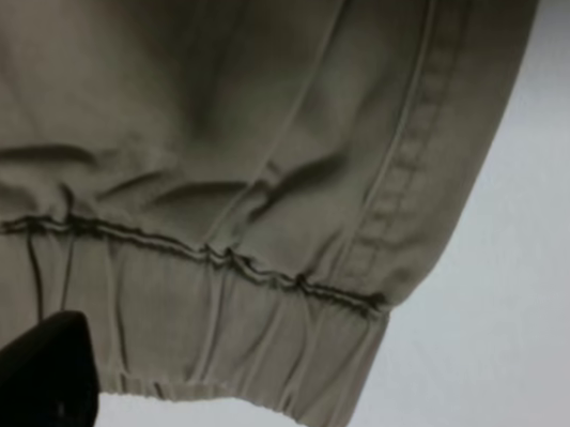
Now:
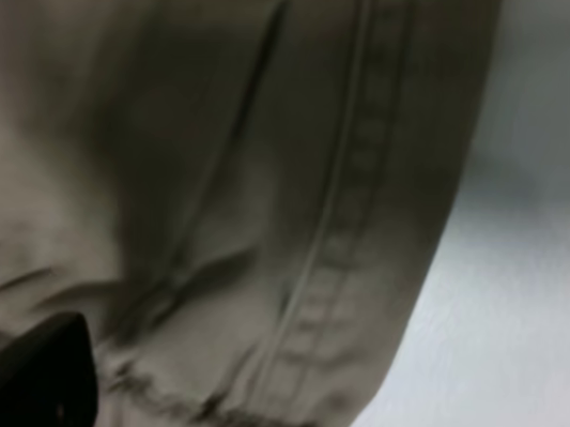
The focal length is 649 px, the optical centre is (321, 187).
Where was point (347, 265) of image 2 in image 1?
[415, 167]
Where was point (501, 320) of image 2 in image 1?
[534, 208]
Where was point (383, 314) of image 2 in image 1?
[442, 205]
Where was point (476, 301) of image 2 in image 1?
[516, 194]
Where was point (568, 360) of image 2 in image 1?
out of view
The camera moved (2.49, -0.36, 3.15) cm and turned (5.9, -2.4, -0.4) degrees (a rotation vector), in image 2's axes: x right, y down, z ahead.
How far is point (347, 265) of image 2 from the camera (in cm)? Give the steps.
In image 1: (415, 167)
Lens distortion: small
Without the rotation = (415, 167) rotated by (-5.9, 2.4, 0.4) degrees = (443, 235)
Disparity in x = 443 - 347 = 96 px
Pixels from centre = 443 - 321 = 122 px
Depth = (focal length · move right - pixels from centre · move ahead) / disparity = (649 · 2.49 - 122 · 3.15) / 96 = (1616.01 - 384.3) / 96 = 1231.71 / 96 = 12.8 cm
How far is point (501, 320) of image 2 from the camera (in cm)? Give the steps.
In image 1: (534, 208)
Lens distortion: small
Without the rotation = (534, 208) rotated by (-5.9, 2.4, 0.4) degrees = (566, 278)
Disparity in x = 566 - 501 = 65 px
Pixels from centre = 566 - 321 = 245 px
Depth = (focal length · move right - pixels from centre · move ahead) / disparity = (649 · 2.49 - 245 · 3.15) / 65 = (1616.01 - 771.75) / 65 = 844.26 / 65 = 13.0 cm
